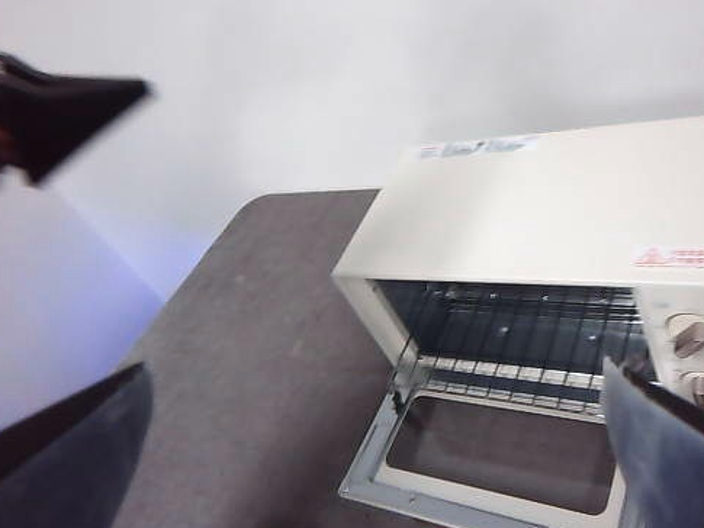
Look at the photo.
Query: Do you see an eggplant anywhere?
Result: No.
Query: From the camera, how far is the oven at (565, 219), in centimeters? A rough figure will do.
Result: 56
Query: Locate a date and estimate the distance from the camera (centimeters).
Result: Not visible.
